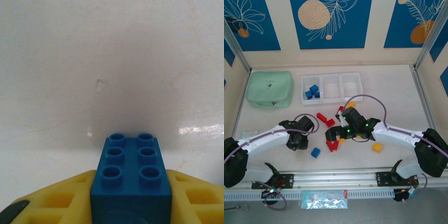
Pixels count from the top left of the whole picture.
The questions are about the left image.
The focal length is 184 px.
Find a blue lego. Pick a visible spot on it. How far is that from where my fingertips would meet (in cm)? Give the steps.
Where the fingertips would meet: pixel (131, 180), depth ≈ 9.4 cm
Blue lego: pixel (131, 176), depth ≈ 7.8 cm
Ahead = object depth - fingertip depth = 7.8 - 9.4 = -1.6 cm
Right of the fingertips ≈ 0.0 cm
Down from the fingertips ≈ -0.7 cm
Total distance = sqrt(ahead^2 + right^2 + down^2) = sqrt((-1.6)^2 + 0.0^2 + (-0.7)^2) = 1.7 cm
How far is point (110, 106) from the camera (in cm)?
10.8
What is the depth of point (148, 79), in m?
0.102
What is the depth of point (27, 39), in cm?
9.8
